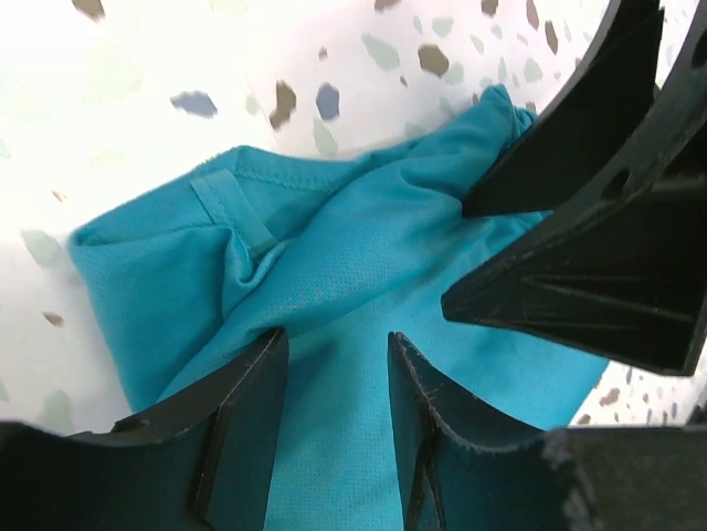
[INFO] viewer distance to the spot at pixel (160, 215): 144 millimeters
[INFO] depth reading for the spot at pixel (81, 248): 132 millimeters
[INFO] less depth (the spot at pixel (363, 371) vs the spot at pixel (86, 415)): the spot at pixel (86, 415)
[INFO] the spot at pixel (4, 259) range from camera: 127 millimeters
